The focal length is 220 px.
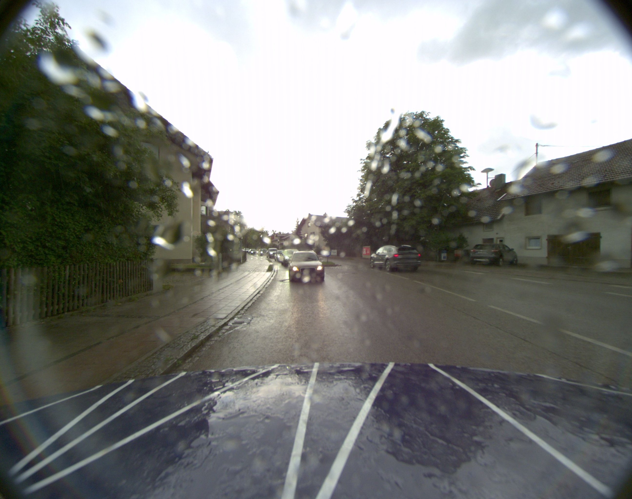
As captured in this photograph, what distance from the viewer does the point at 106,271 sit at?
5.55m

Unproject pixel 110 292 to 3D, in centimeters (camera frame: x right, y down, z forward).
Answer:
(-528, 104, 568)

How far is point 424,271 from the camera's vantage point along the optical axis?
1219 cm

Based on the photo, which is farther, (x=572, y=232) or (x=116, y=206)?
(x=572, y=232)

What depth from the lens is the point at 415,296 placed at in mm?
7348

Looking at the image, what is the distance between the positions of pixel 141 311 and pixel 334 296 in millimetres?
5435

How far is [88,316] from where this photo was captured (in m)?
5.02

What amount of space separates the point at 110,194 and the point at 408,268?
11.9 m

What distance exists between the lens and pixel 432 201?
1857cm

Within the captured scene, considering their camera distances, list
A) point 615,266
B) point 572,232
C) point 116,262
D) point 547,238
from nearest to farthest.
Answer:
point 116,262, point 615,266, point 572,232, point 547,238

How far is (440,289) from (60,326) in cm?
1052

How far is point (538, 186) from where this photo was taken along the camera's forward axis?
55.6 ft

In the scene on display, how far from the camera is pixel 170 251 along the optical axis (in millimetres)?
15926

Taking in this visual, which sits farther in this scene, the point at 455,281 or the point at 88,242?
the point at 455,281

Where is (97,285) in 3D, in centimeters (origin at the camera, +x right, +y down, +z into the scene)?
(-527, 82, 533)

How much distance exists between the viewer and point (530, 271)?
13121 millimetres

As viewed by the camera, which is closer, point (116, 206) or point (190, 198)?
point (116, 206)

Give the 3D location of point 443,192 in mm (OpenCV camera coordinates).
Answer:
(10328, -4859, 18175)

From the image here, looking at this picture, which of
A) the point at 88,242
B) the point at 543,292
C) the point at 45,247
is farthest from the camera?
the point at 543,292

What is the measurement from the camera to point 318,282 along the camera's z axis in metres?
10.8

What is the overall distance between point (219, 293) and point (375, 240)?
21763mm

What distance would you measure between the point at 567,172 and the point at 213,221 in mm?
49739

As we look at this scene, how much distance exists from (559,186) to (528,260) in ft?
18.1
